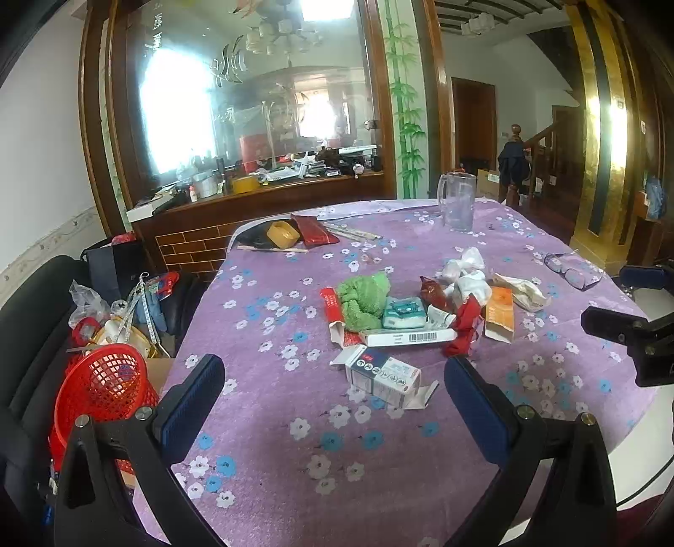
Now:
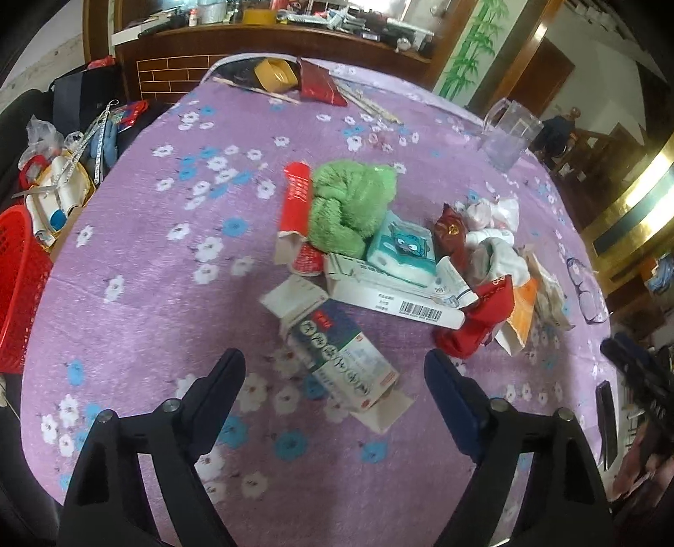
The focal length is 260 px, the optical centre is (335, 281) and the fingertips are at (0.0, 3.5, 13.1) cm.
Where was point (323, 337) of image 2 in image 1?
[370, 364]
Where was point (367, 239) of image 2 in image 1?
[380, 317]
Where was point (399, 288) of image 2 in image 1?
[406, 331]
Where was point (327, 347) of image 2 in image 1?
[374, 368]
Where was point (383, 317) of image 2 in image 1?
[401, 347]
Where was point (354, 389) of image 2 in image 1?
[396, 383]
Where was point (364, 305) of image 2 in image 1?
[387, 344]
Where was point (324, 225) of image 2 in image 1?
[352, 315]
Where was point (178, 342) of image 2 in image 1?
[284, 403]
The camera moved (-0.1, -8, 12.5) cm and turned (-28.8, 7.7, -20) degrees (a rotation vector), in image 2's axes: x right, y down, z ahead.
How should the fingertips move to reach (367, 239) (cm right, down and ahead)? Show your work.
In image 1: (380, 317)
Lens distortion: small
With the camera's turn undone = (380, 317) rotated by (28.8, -7.7, 20) degrees = (354, 193)
Shift in y = 193 - 239 = -46 px
Pixels from centre = 193 - 281 = -88 px
Depth = (focal length × move down - pixels from centre × move ahead) / shift = (260 × (-8) - (-88) × 12.5) / (-46) = (-2080 - (-1100)) / (-46) = -980 / (-46) = 21.3 cm
Right of the camera = (x - centre x) × depth / focal length = (367 - 335) × 21.3 / 260 = 2.6 cm
Down from the camera = (y - centre y) × depth / focal length = (239 - 281) × 21.3 / 260 = -3.4 cm
Offset = (right, down, depth) - fingertips = (2.6, -3.4, 21.3) - (0.0, 3.5, 13.1) = (2.6, -6.9, 8.2) cm
Would closing now pinch that exact spot? no
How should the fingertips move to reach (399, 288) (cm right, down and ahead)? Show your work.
In image 1: (406, 331)
Lens distortion: small
With the camera's turn undone = (406, 331) rotated by (28.8, -7.7, 20) degrees = (372, 215)
Shift in y = 215 - 288 = -73 px
Pixels from centre = 215 - 281 = -66 px
Depth = (focal length × move down - pixels from centre × move ahead) / shift = (260 × (-8) - (-66) × 12.5) / (-73) = (-2080 - (-825)) / (-73) = -1255 / (-73) = 17.2 cm
Right of the camera = (x - centre x) × depth / focal length = (399 - 335) × 17.2 / 260 = 4.2 cm
Down from the camera = (y - centre y) × depth / focal length = (288 - 281) × 17.2 / 260 = 0.5 cm
Offset = (right, down, depth) - fingertips = (4.2, 0.5, 17.2) - (0.0, 3.5, 13.1) = (4.2, -3.0, 4.1) cm
Would closing now pinch that exact spot? no
